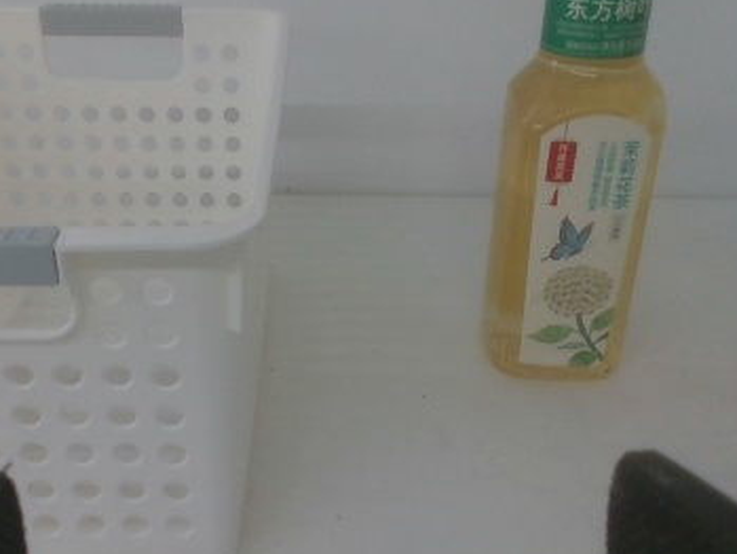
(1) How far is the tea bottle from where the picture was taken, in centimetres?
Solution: Around 39 centimeters.
